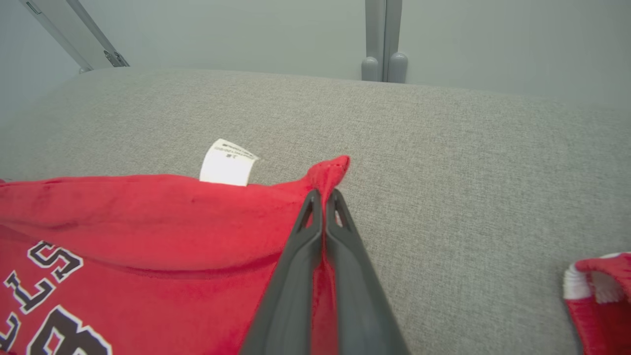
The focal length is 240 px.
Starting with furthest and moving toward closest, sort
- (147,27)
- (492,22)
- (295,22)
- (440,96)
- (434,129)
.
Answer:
1. (147,27)
2. (295,22)
3. (492,22)
4. (440,96)
5. (434,129)

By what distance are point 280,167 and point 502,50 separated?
478mm

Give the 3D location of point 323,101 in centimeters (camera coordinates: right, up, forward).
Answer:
(0.8, 7.9, 26.4)

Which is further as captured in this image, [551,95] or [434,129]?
[551,95]

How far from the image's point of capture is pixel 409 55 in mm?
504

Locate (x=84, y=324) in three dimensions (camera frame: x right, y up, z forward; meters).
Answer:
(-0.155, -0.100, 0.151)

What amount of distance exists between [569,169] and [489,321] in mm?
129

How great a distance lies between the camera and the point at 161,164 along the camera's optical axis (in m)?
0.231

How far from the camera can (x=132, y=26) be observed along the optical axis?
728 mm

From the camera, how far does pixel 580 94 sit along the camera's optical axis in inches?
16.60

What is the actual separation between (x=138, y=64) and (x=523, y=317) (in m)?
1.167

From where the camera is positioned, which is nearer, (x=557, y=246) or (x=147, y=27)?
(x=557, y=246)

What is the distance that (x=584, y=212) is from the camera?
5.78 inches

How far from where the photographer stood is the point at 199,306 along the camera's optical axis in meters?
0.141

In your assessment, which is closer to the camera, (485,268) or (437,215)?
(485,268)

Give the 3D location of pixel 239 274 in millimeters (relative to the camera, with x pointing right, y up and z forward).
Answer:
(-46, -60, 144)

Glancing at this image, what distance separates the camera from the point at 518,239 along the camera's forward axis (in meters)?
0.145

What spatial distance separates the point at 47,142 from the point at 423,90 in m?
0.476

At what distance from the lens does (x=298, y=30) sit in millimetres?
535

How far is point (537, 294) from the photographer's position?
0.126m

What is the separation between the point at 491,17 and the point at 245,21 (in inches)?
19.76

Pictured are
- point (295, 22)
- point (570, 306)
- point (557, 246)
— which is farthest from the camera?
point (295, 22)

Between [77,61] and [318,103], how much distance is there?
3.325ft
